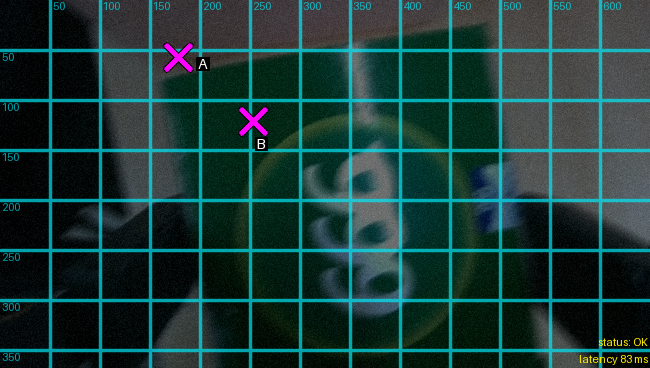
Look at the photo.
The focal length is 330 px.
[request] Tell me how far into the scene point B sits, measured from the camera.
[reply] 7.7 cm.
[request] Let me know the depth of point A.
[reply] 14.7 cm.
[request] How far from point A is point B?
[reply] 9.4 cm.
